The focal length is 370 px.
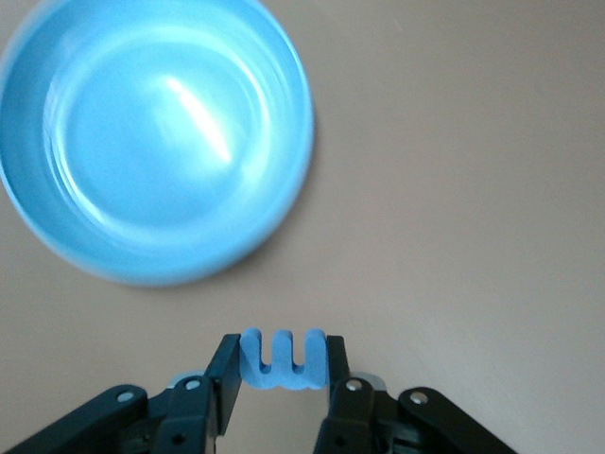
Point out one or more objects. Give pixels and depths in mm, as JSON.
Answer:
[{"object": "blue plate", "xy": [155, 137], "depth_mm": 245}]

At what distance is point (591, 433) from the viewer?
0.245 meters

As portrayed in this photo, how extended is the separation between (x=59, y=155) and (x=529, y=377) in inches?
13.76

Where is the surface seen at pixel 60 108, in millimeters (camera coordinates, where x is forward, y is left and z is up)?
(242, 164, 82)

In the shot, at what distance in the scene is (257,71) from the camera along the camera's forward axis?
24.2 cm

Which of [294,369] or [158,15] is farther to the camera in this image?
[158,15]

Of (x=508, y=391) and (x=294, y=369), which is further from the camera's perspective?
(x=508, y=391)

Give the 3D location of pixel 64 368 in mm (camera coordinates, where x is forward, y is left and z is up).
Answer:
(243, 161, -92)

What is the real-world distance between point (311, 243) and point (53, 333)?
0.602ft

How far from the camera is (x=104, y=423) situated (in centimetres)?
9.7

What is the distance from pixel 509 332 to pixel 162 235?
0.242 meters

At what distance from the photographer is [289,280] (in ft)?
0.811

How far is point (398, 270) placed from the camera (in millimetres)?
249

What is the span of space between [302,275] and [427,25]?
0.648ft

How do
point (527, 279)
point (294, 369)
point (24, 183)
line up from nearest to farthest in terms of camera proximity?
point (294, 369) < point (24, 183) < point (527, 279)

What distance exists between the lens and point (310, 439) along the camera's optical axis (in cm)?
24.2

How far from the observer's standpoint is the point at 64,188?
0.239 meters

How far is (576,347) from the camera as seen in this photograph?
0.248 metres
